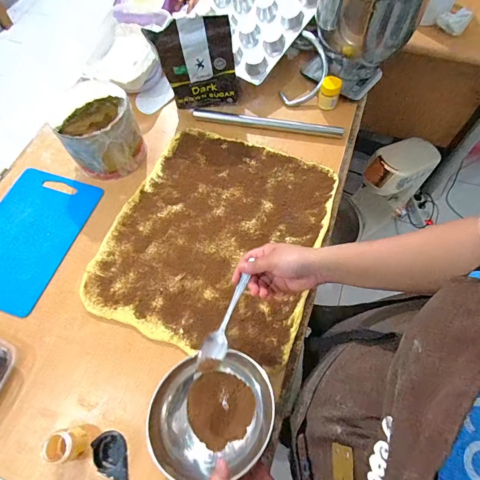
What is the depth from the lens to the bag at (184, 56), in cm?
71.4
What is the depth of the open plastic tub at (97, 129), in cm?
67.4
